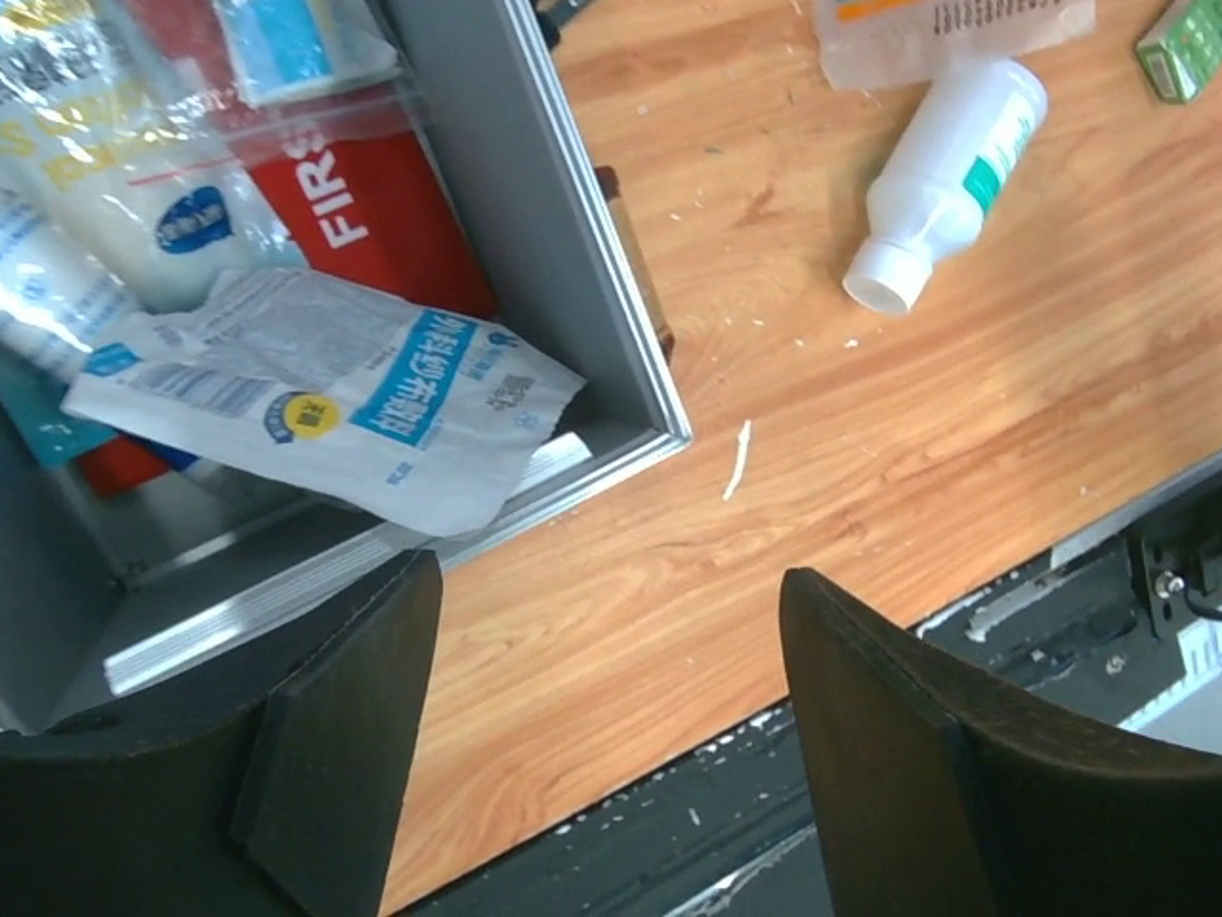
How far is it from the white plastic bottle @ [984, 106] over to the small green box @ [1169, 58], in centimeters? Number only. 14.1
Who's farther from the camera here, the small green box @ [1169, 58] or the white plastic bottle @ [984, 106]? small green box
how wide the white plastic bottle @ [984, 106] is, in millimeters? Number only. 42
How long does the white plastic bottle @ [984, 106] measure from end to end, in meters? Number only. 0.104
